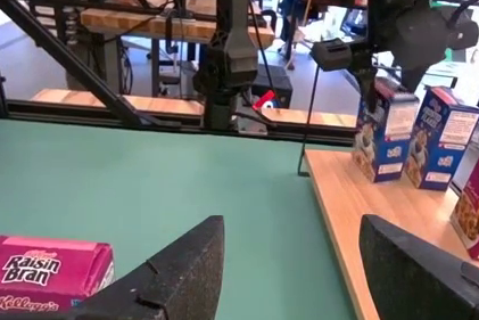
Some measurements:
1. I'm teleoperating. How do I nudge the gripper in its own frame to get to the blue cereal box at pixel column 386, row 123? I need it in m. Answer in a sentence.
In the end effector's own frame, reaching the blue cereal box at pixel column 386, row 123 takes a move of 0.133 meters right, 0.048 meters down and 0.345 meters forward.
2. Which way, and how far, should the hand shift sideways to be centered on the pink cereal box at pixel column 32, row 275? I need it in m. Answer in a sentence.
I need to move sideways to line up with the pink cereal box at pixel column 32, row 275, and the move is 0.145 meters left.
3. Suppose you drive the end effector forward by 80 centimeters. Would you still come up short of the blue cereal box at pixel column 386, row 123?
nope
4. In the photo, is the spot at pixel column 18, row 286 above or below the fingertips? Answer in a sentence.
In the photo, the spot at pixel column 18, row 286 is below the fingertips.
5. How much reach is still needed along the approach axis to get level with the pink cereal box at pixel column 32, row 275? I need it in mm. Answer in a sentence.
The remaining forward travel before the fingers are even with the pink cereal box at pixel column 32, row 275 is 80 millimeters.
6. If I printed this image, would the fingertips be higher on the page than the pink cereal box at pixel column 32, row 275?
Yep.
